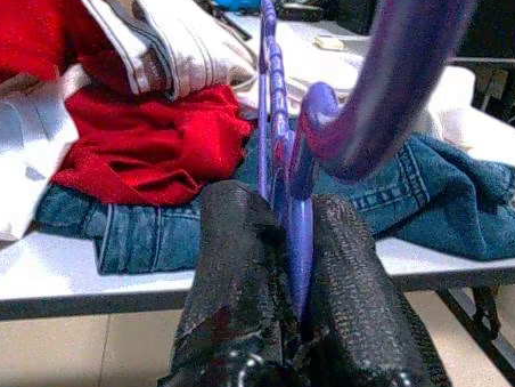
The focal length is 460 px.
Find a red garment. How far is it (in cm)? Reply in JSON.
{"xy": [154, 150], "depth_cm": 32.4}
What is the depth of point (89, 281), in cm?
28.2
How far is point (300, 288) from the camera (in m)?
0.067
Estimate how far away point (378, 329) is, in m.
0.057
